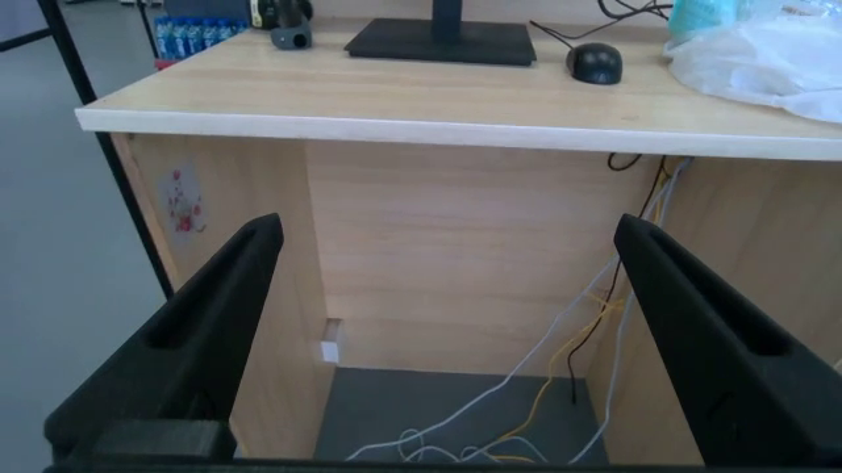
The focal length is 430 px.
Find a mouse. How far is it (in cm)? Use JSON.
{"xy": [595, 59], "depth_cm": 44.0}
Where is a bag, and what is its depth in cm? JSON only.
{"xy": [761, 61], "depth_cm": 38.8}
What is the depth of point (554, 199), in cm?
89.2
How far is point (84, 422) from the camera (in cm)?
6.4
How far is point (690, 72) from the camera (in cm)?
44.8
